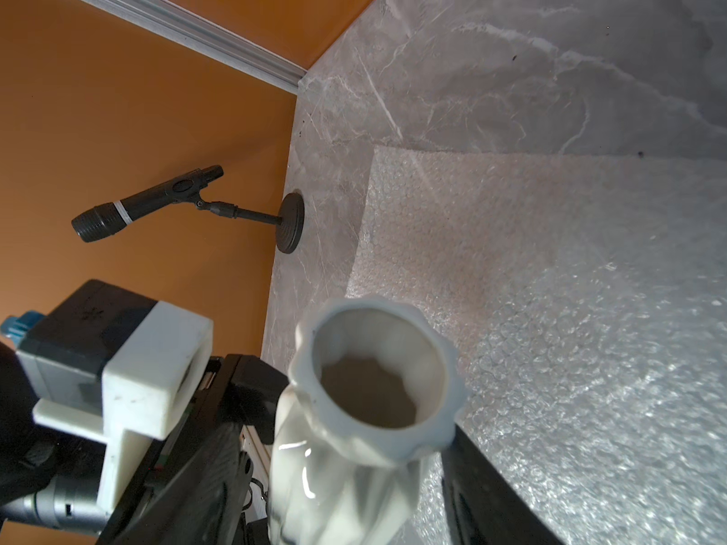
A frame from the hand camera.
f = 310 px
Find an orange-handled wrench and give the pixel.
No orange-handled wrench in view.
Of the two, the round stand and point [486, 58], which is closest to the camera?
point [486, 58]
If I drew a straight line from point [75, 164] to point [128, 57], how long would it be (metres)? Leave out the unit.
0.215
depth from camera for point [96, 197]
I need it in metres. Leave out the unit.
0.530
